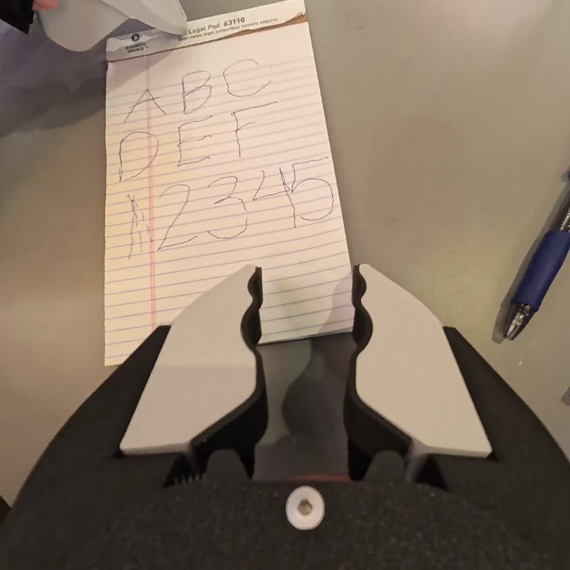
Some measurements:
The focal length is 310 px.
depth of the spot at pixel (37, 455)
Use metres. 0.160 m
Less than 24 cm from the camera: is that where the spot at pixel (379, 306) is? yes
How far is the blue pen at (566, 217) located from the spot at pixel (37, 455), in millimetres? 274 mm
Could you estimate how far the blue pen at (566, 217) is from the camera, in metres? 0.134 m
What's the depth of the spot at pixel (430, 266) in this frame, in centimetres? 14.8 cm
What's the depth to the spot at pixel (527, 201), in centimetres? 14.6 cm
